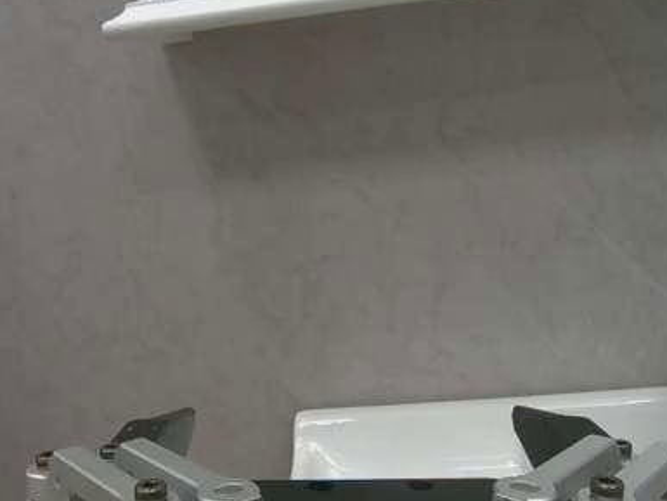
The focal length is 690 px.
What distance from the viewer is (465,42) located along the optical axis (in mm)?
581

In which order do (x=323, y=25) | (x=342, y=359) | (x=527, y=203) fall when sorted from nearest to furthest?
1. (x=323, y=25)
2. (x=527, y=203)
3. (x=342, y=359)

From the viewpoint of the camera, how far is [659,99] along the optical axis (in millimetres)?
580

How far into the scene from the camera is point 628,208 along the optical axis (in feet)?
1.989

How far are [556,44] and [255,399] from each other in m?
0.435

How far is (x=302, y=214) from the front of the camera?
632 millimetres

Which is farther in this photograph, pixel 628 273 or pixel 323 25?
pixel 628 273

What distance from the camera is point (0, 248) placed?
668 mm

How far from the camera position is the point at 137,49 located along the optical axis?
579 mm

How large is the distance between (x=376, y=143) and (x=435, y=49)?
94 millimetres

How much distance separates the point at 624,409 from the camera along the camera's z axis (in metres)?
0.631

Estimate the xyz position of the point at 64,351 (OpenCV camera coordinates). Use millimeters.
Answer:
(-277, 103, 691)

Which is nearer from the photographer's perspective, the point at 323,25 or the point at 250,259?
the point at 323,25

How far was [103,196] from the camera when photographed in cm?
64.5

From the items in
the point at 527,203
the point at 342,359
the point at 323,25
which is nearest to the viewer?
the point at 323,25

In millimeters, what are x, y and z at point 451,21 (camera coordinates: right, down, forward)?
(99, -193, 577)

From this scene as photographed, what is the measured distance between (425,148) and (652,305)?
256mm

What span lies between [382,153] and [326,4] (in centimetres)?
18.4

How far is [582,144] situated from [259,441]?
0.425m

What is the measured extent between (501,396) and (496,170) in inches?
8.61

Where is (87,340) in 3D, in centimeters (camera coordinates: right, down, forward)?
(-25.1, 9.2, 68.6)

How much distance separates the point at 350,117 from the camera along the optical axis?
605mm
